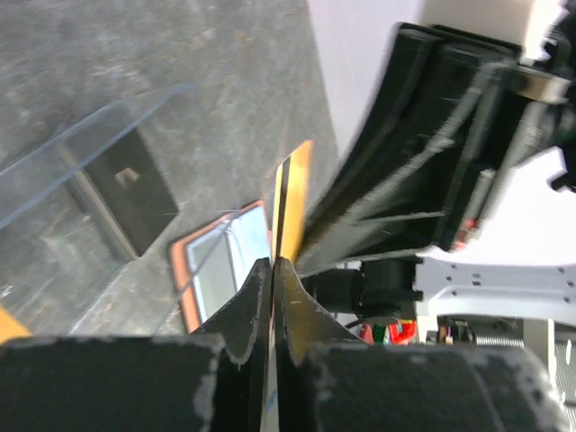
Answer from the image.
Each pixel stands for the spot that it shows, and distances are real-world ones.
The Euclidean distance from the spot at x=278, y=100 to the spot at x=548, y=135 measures 0.339 metres.
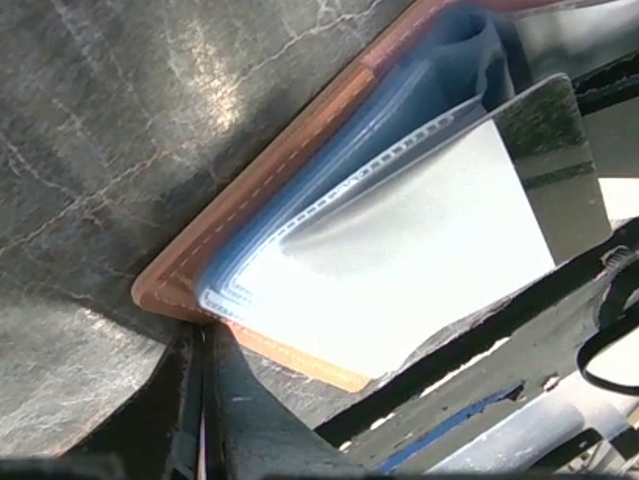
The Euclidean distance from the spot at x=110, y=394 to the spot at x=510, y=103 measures 0.101 metres.
